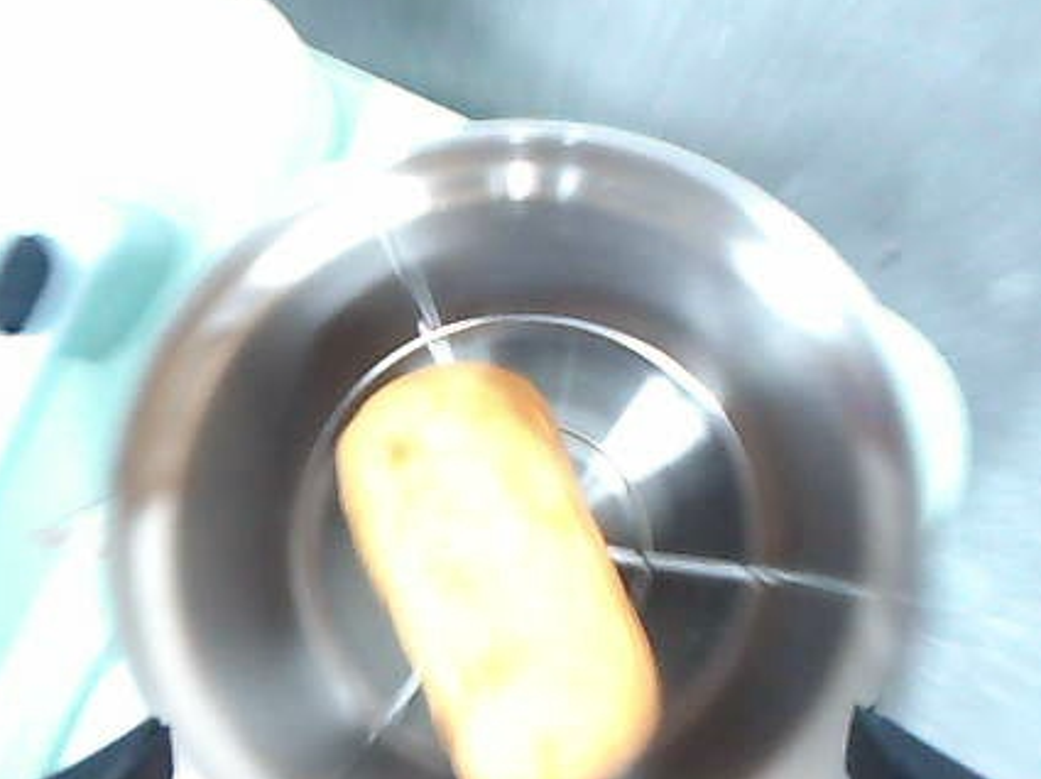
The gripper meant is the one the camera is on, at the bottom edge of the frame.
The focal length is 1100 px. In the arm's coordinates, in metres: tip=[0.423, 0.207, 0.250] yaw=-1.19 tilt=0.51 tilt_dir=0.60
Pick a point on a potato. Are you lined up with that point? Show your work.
Potato: pixel (476, 532)
Spot straight below the gripper: (562, 702)
Gap right in the picture ~ -0.016 m
Gap up in the picture ~ 0.031 m
Picture right, in the arm's axes = (cos(yaw), sin(yaw)) = (cos(-1.19), sin(-1.19)) = (0.372, -0.928)
Picture up, in the arm's axes = (-sin(yaw), cos(yaw)) = (0.928, 0.372)
Move = gap right * picture right + gap up * picture up = -0.016 * (0.372, -0.928) + 0.031 * (0.928, 0.372) = (0.023, 0.026) m
Target = tip + move = (0.423, 0.207) + (0.023, 0.026) = (0.446, 0.233) m
Length of the move = sqrt(0.023**2 + 0.026**2) = 0.035 m
Lined up (within 0.02 m)? 0.035 >= 0.02, so no
